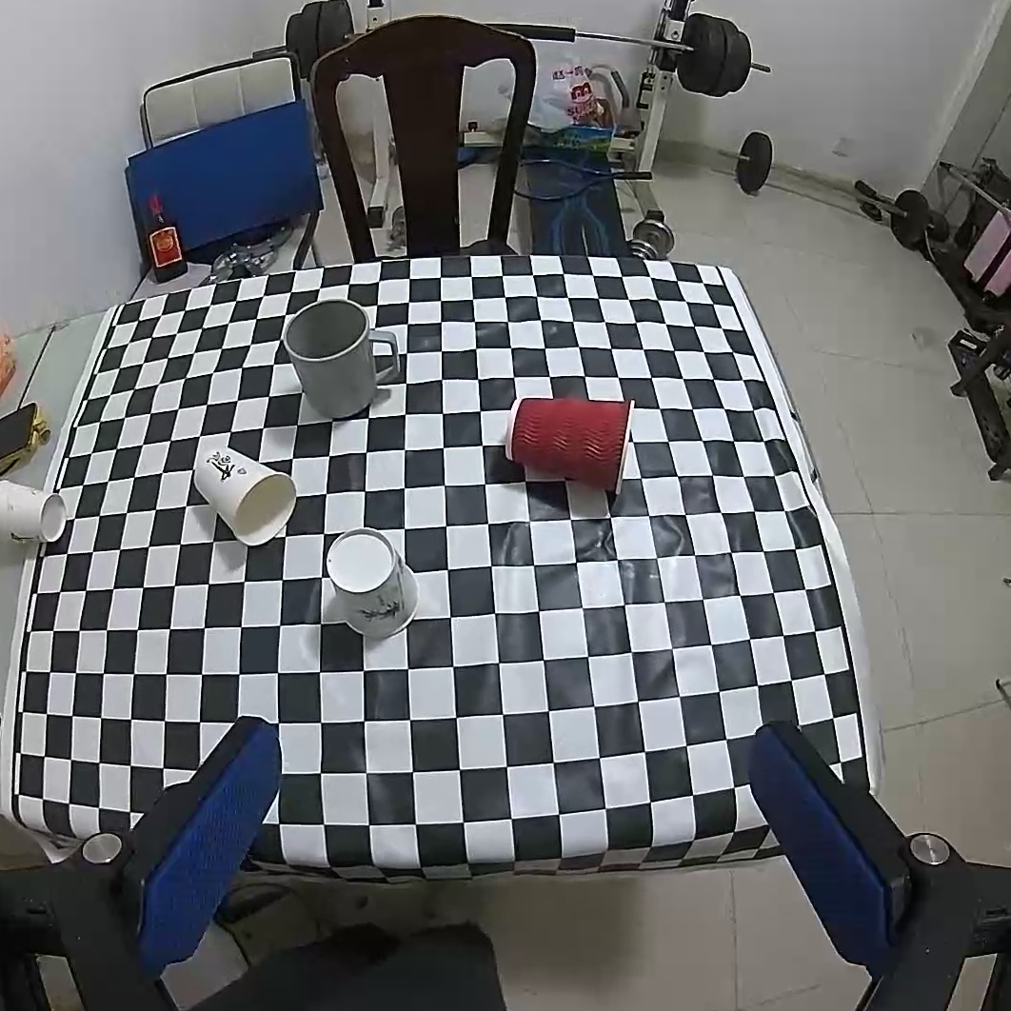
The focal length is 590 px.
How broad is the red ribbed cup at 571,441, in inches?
2.9 inches

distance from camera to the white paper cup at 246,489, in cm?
44.8 centimetres

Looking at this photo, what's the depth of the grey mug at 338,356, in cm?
47.6 centimetres

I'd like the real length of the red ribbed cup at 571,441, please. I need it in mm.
104 millimetres

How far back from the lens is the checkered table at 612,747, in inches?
17.7 inches

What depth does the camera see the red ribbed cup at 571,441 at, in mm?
489 millimetres

